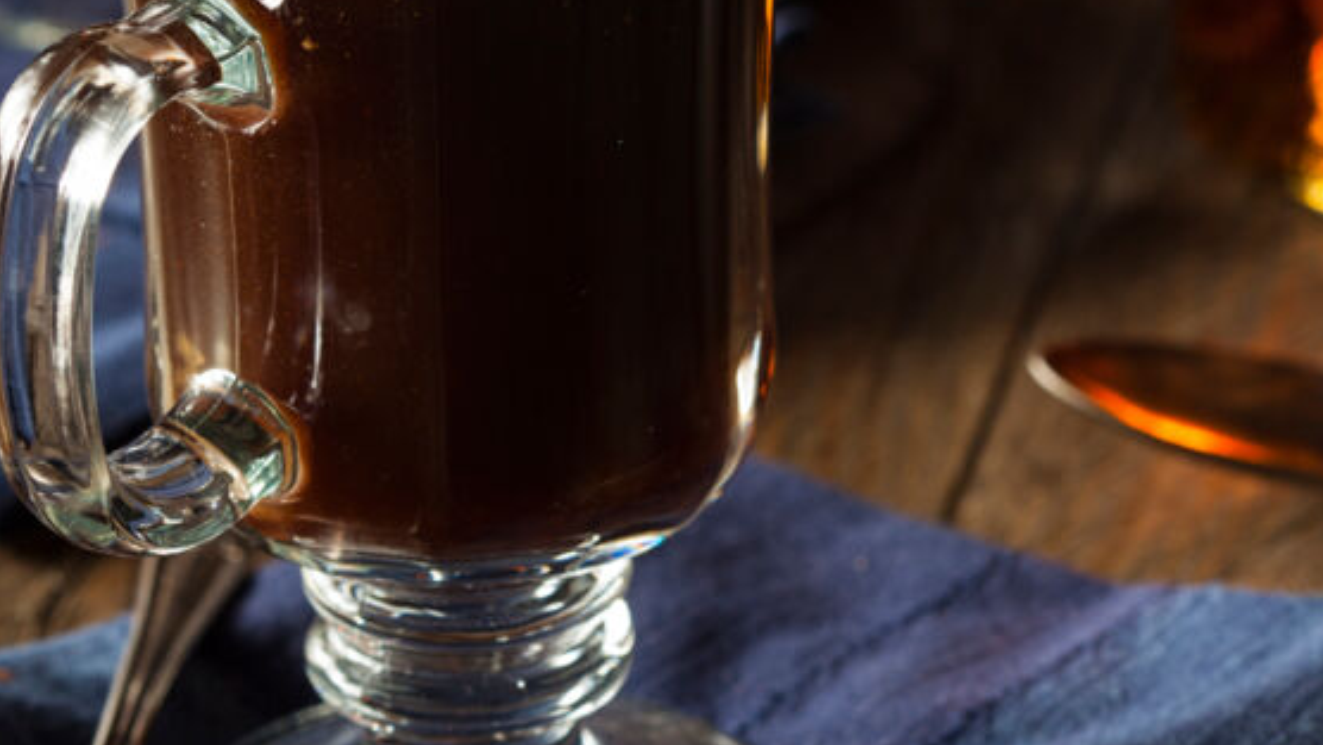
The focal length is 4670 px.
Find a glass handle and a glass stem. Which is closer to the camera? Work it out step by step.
Glass handle: at (55, 284), depth ≈ 47.2 cm
Glass stem: at (477, 684), depth ≈ 52.0 cm
Comparison: 47.2 < 52.0
Closer to the camera: glass handle
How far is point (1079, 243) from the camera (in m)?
0.669
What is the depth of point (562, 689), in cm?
52.4
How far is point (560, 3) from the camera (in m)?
0.481
